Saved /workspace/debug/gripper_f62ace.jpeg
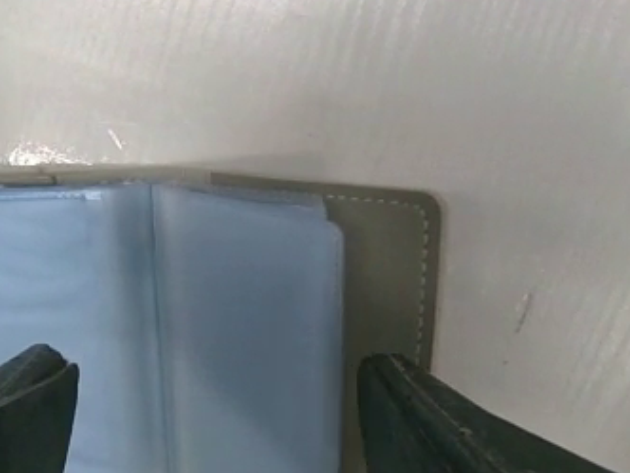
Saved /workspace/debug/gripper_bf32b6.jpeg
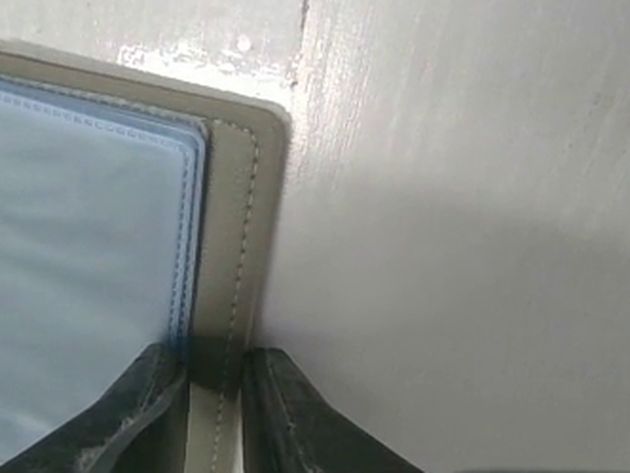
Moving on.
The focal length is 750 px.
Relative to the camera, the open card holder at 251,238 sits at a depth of 0.135 meters.
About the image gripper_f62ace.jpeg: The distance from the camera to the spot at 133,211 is 0.185 meters.
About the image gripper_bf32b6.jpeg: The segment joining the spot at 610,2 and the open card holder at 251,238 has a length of 0.066 meters.
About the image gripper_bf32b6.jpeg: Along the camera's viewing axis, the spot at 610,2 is 0.110 meters out.
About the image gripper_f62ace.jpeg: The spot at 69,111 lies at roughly 0.181 meters from the camera.
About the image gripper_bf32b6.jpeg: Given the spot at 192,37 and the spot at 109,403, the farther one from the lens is the spot at 192,37.
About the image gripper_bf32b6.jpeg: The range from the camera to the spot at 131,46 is 0.130 meters.
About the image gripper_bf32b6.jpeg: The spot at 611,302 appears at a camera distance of 0.126 meters.
